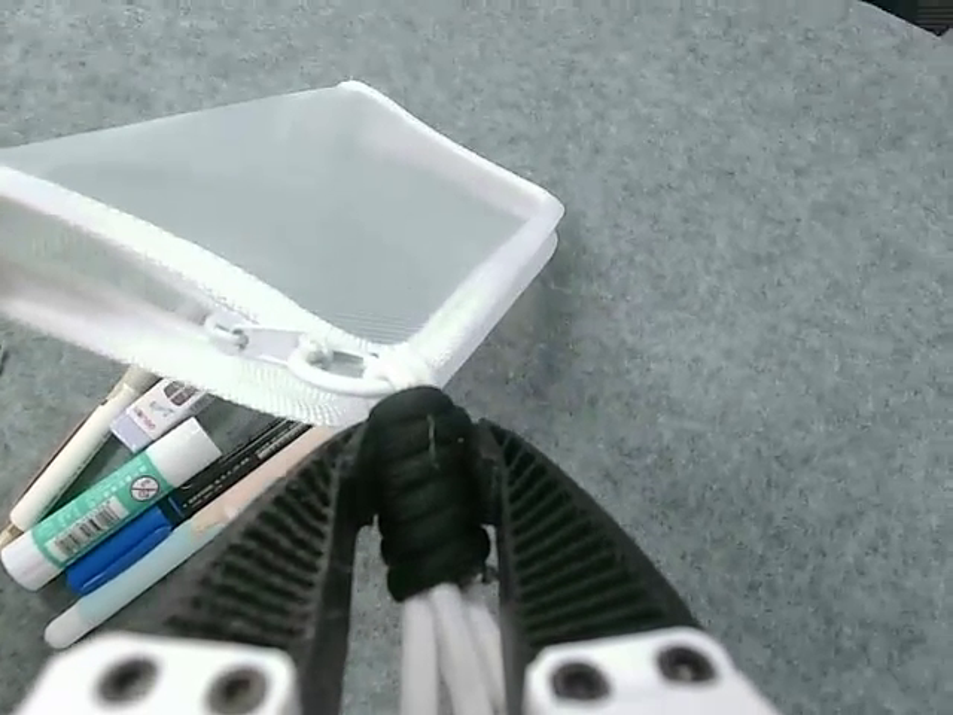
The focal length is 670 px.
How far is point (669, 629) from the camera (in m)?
0.082
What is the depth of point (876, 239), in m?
0.355
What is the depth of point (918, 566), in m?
0.306
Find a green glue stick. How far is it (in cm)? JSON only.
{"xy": [37, 557], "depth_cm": 24.0}
